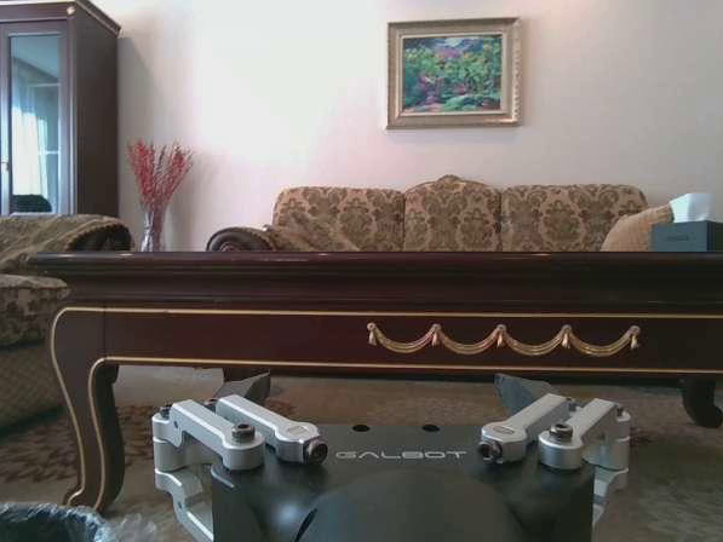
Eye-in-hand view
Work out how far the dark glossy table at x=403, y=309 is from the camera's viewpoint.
81.7 centimetres
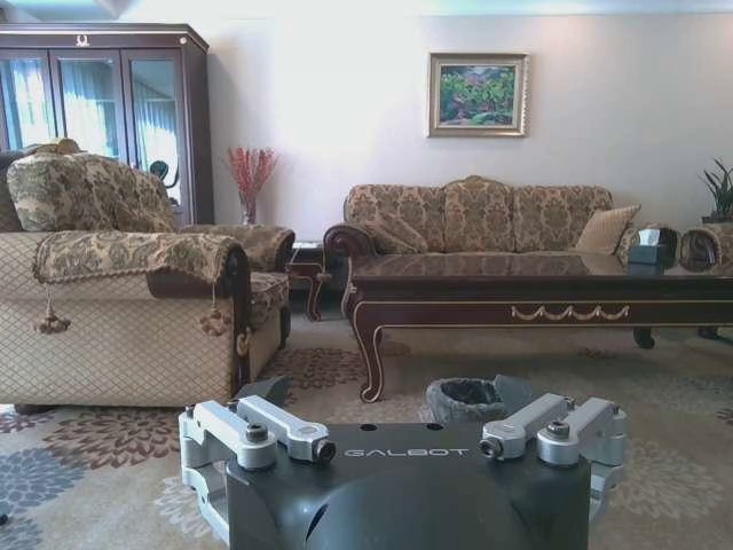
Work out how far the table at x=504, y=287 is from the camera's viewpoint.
170.2 centimetres
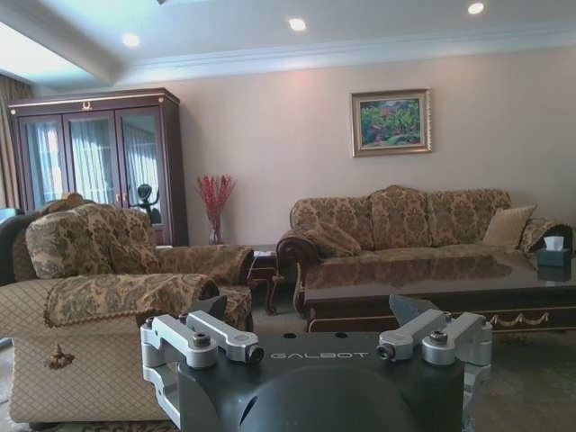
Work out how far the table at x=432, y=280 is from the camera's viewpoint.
175.0 centimetres
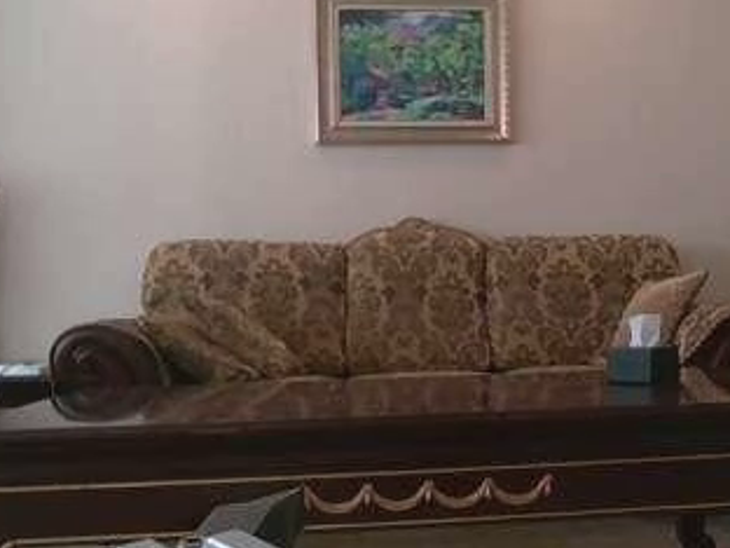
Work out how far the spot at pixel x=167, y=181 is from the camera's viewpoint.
380.5 centimetres
